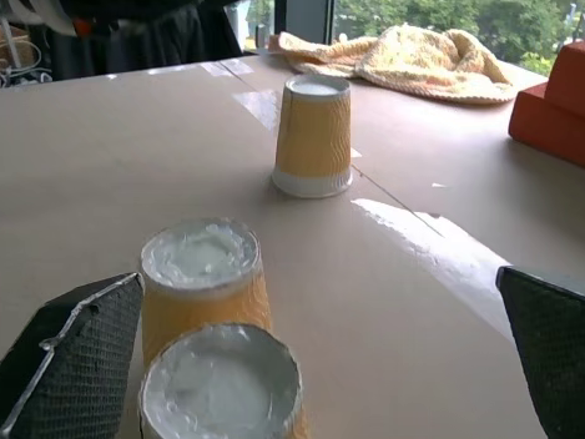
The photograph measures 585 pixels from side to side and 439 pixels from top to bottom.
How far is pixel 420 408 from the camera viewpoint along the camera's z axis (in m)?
0.246

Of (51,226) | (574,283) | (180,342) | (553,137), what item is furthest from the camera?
(553,137)

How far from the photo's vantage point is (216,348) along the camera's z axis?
0.536 ft

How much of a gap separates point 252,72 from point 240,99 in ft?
0.307

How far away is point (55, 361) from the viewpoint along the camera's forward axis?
0.064 meters

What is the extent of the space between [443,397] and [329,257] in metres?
0.126

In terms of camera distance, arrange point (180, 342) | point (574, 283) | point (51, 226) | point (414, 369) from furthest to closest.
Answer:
point (51, 226), point (414, 369), point (180, 342), point (574, 283)

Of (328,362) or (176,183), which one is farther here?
(176,183)

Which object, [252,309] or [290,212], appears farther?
[290,212]

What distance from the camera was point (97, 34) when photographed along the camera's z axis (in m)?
0.285

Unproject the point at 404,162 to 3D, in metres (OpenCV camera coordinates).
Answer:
(0.103, -0.052, 0.459)

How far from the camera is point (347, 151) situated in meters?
0.399

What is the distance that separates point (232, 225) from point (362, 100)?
399mm

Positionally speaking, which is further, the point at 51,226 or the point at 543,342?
the point at 51,226

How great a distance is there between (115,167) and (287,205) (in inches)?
6.65

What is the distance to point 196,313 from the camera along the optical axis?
0.194 meters

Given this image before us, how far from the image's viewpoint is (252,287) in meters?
0.207

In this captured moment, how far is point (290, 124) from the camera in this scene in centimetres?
38.4

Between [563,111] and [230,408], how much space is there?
0.428 metres

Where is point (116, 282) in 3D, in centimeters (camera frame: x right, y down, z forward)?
(-3.2, 1.2, 8.9)

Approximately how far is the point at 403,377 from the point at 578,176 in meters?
0.290

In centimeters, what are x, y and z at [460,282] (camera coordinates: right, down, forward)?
(11.0, 4.2, 32.5)

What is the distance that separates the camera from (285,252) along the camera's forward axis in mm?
352
